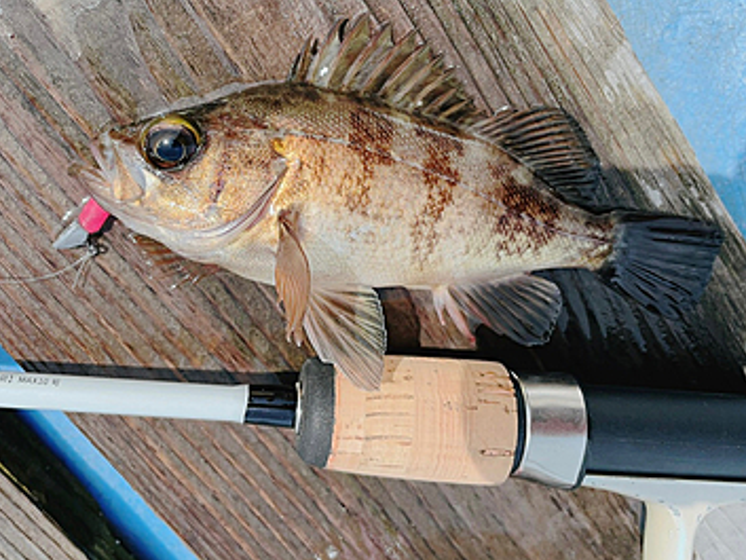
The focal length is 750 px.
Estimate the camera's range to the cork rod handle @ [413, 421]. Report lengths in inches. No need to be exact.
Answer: 7 in.
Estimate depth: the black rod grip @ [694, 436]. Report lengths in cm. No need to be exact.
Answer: 18 cm.
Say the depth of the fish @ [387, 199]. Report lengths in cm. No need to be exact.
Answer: 17 cm.
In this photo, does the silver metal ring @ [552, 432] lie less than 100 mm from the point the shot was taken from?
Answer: Nope.
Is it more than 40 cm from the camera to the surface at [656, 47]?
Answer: Nope.
